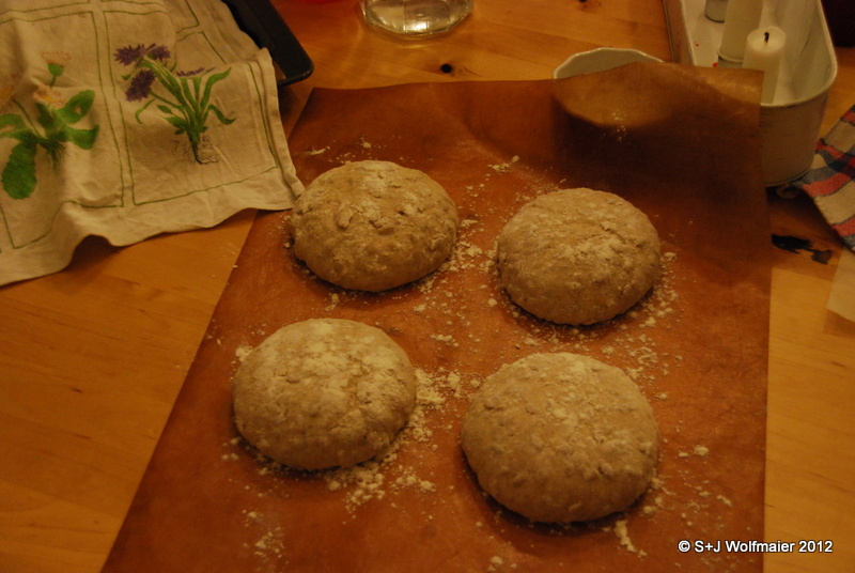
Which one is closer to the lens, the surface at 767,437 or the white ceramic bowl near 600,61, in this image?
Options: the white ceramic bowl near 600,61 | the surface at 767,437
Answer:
the surface at 767,437
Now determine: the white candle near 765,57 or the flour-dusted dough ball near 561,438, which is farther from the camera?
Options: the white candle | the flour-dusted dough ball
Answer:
the white candle
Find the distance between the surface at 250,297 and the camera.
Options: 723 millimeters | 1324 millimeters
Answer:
723 millimeters
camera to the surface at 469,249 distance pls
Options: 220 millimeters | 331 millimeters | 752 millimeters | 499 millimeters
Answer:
752 millimeters
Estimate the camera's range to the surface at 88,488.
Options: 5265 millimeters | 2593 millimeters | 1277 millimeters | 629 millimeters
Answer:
629 millimeters
